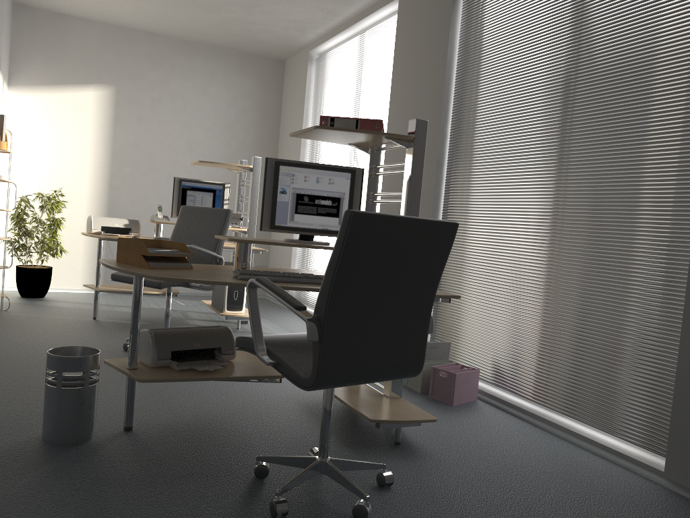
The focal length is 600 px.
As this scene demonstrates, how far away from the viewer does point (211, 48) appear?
7.09 metres

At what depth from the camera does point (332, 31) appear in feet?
20.3

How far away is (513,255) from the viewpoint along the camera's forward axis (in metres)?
3.66

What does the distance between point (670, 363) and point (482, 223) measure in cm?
154

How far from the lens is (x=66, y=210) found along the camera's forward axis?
6574 millimetres

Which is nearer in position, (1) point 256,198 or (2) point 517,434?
(2) point 517,434

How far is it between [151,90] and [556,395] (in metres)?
5.59

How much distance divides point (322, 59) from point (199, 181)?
209cm

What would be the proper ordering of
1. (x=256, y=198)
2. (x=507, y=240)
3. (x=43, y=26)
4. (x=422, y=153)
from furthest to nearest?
(x=43, y=26)
(x=256, y=198)
(x=507, y=240)
(x=422, y=153)

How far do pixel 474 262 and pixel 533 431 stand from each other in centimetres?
121

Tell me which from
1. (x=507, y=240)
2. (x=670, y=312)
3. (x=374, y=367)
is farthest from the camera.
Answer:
(x=507, y=240)

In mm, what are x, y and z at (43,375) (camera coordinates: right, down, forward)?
(-1716, 662, 3401)

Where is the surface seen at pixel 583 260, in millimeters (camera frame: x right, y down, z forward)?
(1266, 9, 3166)

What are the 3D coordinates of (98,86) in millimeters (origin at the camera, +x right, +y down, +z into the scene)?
(-2721, -1902, 6603)

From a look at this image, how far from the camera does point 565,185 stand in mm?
3309

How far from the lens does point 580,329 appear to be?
316 cm

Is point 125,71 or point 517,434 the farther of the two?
point 125,71

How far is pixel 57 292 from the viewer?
6.54 m

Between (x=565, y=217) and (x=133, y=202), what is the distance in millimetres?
5115

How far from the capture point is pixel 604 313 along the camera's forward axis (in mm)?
3023

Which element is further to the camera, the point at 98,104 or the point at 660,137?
the point at 98,104

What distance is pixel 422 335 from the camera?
7.10 feet

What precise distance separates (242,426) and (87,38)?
5.39 meters
